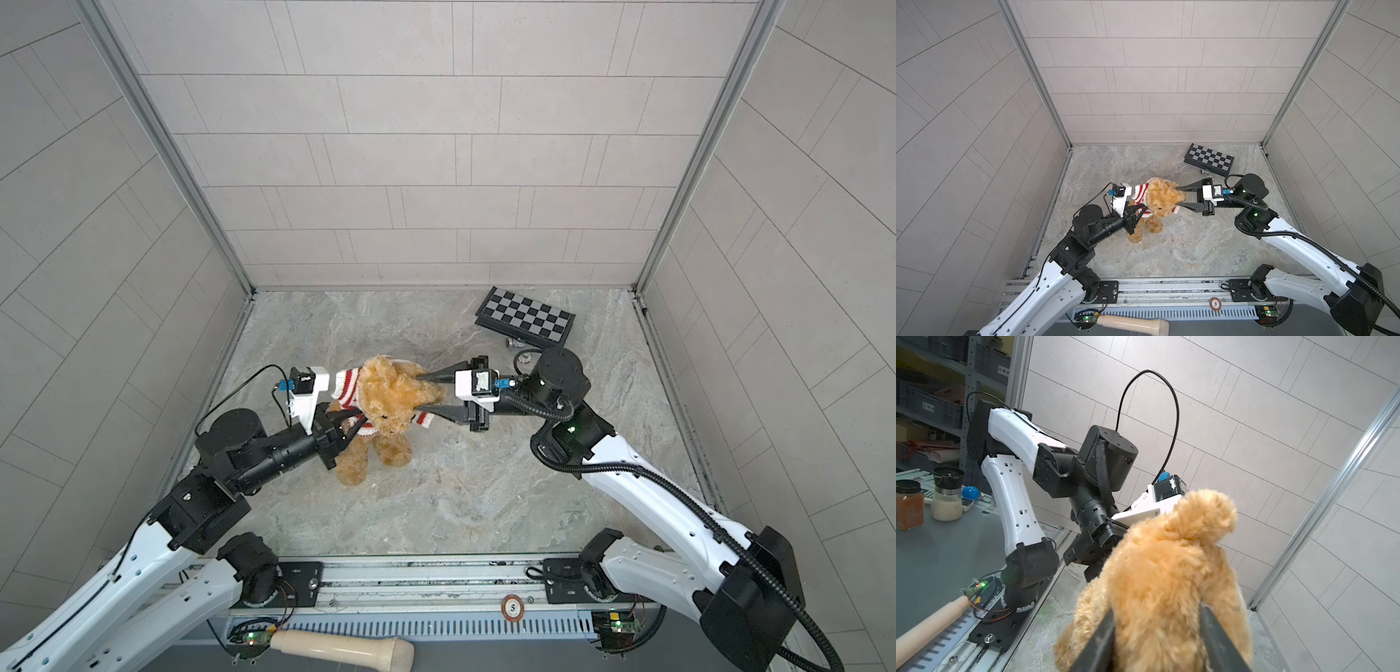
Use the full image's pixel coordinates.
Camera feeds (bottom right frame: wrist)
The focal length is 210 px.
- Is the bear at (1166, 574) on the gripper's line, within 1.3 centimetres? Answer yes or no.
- No
